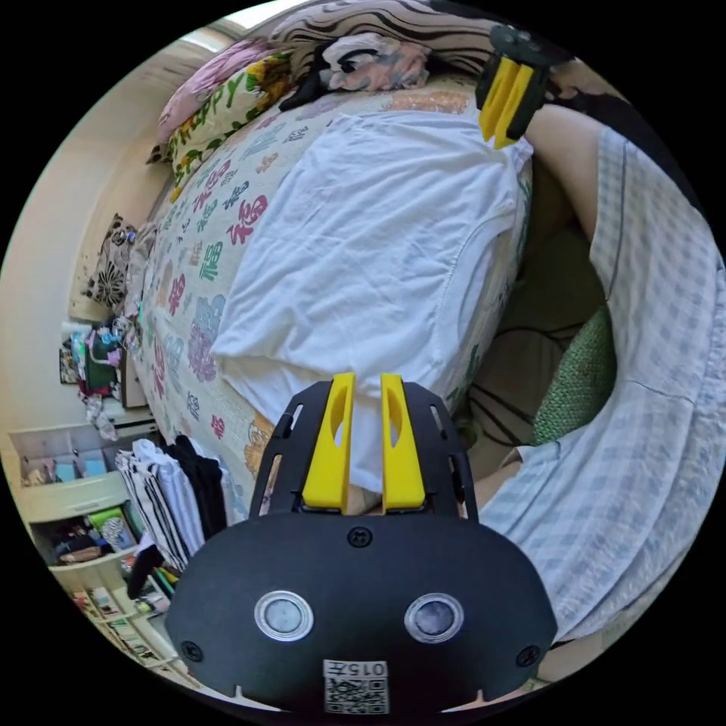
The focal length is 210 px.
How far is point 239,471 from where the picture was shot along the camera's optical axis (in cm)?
35.3

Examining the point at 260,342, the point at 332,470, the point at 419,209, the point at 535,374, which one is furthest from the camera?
the point at 535,374

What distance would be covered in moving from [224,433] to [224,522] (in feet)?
0.794

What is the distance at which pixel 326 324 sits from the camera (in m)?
0.244

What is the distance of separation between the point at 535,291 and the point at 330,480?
31.92 inches

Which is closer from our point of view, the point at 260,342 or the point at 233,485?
the point at 260,342

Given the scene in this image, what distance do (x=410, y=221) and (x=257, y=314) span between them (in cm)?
24.1

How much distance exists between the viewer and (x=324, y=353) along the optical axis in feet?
0.791

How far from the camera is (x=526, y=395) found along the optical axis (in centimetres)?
56.7

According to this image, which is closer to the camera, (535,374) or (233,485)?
(233,485)

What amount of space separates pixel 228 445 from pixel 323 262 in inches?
14.85

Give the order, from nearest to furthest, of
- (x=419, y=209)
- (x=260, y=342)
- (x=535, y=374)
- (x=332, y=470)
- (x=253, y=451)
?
(x=332, y=470)
(x=419, y=209)
(x=260, y=342)
(x=253, y=451)
(x=535, y=374)

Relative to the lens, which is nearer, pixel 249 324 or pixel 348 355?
pixel 348 355

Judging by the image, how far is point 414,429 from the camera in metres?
0.085

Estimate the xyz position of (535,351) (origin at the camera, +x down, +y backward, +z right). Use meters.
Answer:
(-0.061, -0.556, 0.550)

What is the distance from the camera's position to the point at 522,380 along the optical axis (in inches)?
22.60

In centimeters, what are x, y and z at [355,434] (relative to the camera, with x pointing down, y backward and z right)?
(8.0, -25.8, -1.3)

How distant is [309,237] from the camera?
26.3 centimetres

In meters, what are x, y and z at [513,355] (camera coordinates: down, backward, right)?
(-0.049, -0.586, 0.479)

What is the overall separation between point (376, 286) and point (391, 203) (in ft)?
0.390

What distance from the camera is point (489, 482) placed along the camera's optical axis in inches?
7.13

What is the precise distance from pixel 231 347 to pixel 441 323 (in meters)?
0.291

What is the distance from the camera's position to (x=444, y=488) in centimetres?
6.2
